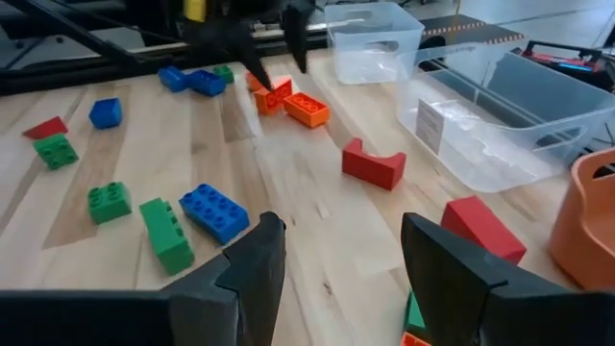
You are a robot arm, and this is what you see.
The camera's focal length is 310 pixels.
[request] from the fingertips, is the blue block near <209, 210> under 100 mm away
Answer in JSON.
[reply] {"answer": false}
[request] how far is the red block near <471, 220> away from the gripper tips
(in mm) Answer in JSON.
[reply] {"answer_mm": 184}
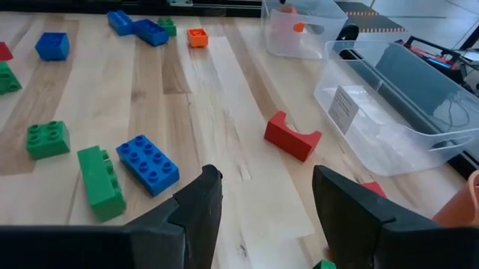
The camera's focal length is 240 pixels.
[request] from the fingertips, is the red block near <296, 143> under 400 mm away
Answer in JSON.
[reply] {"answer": true}
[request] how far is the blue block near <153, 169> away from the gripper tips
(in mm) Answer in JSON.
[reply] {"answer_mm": 163}
